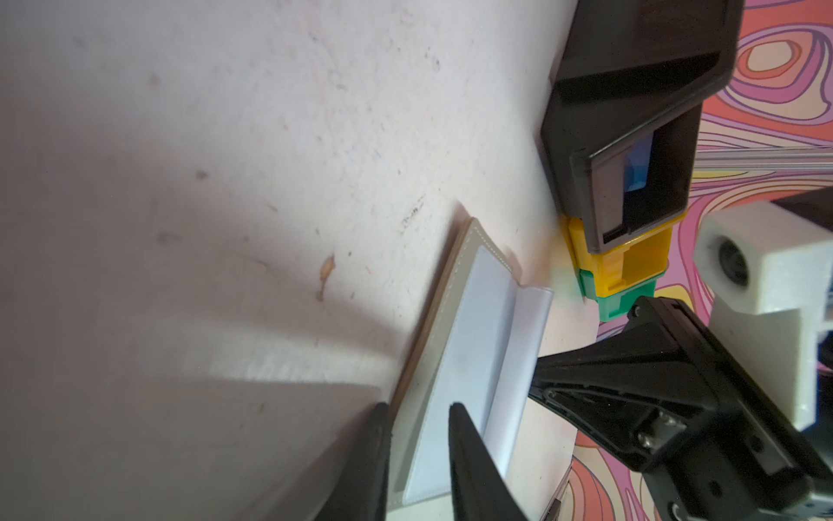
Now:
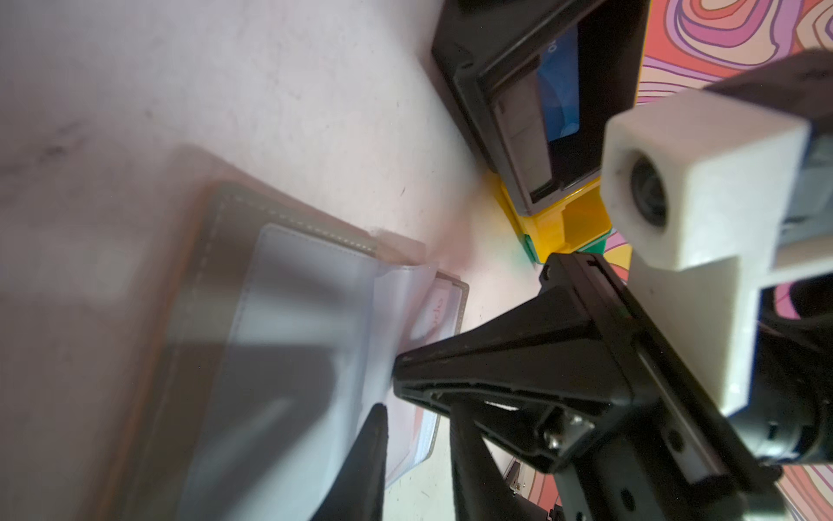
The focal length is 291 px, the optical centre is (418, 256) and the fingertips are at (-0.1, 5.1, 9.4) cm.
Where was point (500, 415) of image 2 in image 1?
[600, 419]
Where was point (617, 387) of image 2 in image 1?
[706, 396]
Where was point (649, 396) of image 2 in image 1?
[732, 407]
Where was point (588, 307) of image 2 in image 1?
[677, 340]
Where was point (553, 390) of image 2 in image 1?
[654, 395]
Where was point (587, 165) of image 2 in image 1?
[652, 214]
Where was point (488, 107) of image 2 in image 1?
[588, 176]
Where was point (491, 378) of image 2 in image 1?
[602, 382]
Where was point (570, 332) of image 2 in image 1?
[664, 356]
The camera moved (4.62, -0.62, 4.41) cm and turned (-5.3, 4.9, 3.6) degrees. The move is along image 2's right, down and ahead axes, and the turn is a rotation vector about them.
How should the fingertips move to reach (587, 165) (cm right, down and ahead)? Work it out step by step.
Match in image 1: (652, 214)
Lens distortion: small
With the camera's turn undone = (652, 214) rotated by (5.3, -4.9, -3.6) degrees = (614, 176)
Shift in x = 614 - 587 = 27 px
Pixels from centre = 614 - 418 = 196 px
Depth = (focal length * move right - pixels from centre * move ahead) / shift = (291 * 4.62 - 196 * 4.41) / 27 = (1344.42 - 864.36) / 27 = 480.06 / 27 = 17.8 cm
Right of the camera: about 10.3 cm
Down from the camera: about -5.2 cm
Offset = (right, down, depth) - fingertips = (10.3, -5.2, 17.8) - (-0.1, 5.1, 9.4) = (10.4, -10.3, 8.4) cm
Is that point where the fingertips would close? no
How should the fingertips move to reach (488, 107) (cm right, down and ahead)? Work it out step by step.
Match in image 1: (588, 176)
Lens distortion: small
With the camera's turn undone = (588, 176) rotated by (5.3, -4.9, -3.6) degrees = (555, 141)
Shift in x = 555 - 488 = 67 px
Pixels from centre = 555 - 418 = 137 px
Depth = (focal length * move right - pixels from centre * move ahead) / shift = (291 * 4.62 - 137 * 4.41) / 67 = (1344.42 - 604.17) / 67 = 740.25 / 67 = 11.0 cm
Right of the camera: about 2.6 cm
Down from the camera: about -5.2 cm
Offset = (right, down, depth) - fingertips = (2.6, -5.2, 11.0) - (-0.1, 5.1, 9.4) = (2.7, -10.3, 1.6) cm
Is that point where the fingertips would close? no
